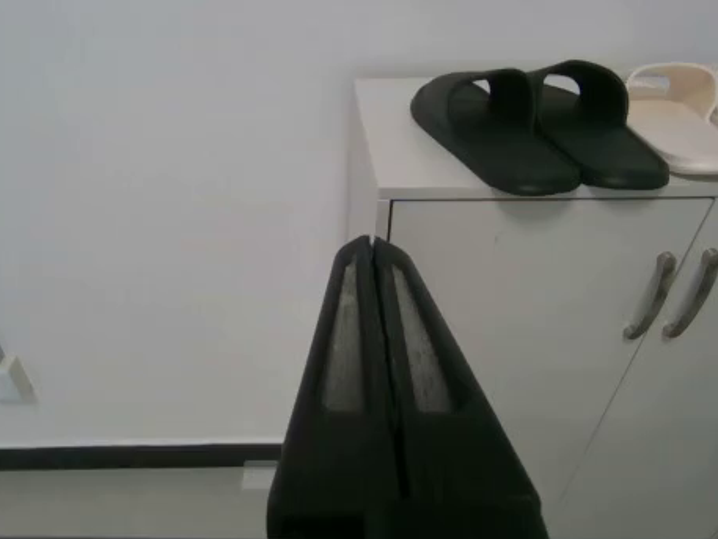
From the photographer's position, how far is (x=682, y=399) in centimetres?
58.9

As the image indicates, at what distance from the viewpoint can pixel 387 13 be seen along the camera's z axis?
0.601m

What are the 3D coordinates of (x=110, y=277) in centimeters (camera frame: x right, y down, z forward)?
(-38.3, 1.1, 76.0)

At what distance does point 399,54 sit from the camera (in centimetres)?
62.9

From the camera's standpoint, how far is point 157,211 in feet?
2.321

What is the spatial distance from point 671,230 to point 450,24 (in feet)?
1.147

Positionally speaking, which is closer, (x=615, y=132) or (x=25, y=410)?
(x=615, y=132)

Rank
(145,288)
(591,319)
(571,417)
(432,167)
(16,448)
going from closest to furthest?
1. (432,167)
2. (591,319)
3. (571,417)
4. (145,288)
5. (16,448)

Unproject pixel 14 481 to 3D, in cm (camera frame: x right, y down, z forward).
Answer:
(-70.2, 43.3, 98.3)

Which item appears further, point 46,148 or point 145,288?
point 145,288

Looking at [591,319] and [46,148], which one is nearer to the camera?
[591,319]

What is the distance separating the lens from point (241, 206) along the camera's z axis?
28.15 inches

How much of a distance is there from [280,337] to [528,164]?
570 millimetres

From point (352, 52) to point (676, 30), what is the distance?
405 mm

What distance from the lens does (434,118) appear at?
1.496 feet

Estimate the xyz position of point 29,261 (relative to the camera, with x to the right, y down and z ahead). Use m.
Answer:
(-0.495, -0.012, 0.730)

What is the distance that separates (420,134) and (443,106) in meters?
0.032

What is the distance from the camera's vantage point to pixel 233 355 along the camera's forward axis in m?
0.883

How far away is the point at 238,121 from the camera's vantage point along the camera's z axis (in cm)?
64.9

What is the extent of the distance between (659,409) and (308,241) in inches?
19.34

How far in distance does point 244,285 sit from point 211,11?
0.386 metres

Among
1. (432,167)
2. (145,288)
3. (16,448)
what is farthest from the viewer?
(16,448)

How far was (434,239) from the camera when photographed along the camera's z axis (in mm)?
408
